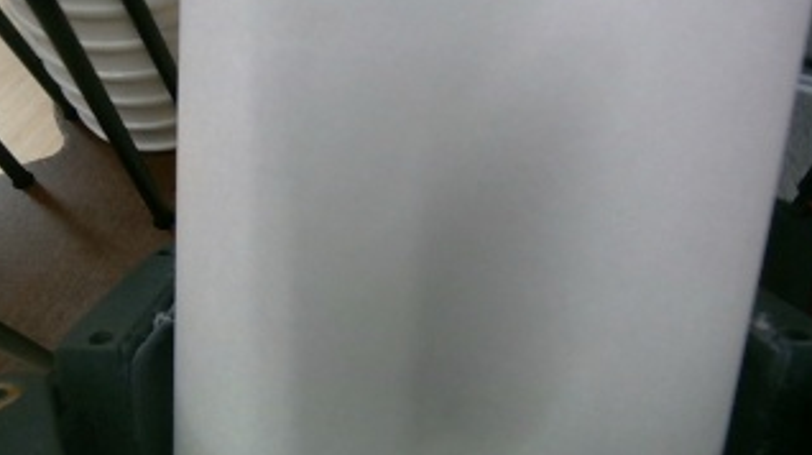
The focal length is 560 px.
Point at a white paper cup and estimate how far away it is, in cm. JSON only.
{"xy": [488, 231], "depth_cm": 5.2}
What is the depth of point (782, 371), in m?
0.06
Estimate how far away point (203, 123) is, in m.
0.06
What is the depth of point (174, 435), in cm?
7.0
